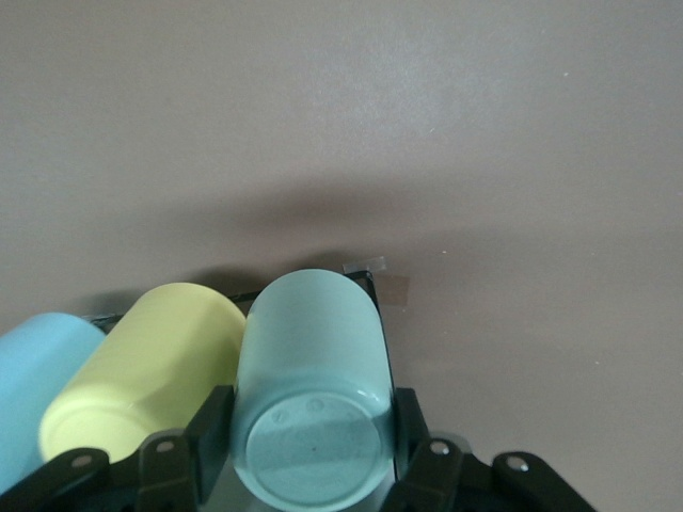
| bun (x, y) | No bun in view. |
| the mint-green cup depth estimate (m) | 0.132 |
| straight-line distance the yellow cup at 151,369 to pixel 307,54 (m) | 0.206 |
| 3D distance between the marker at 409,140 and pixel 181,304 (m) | No marker visible. |
| pixel 47,448 depth (from camera) (m) | 0.160 |
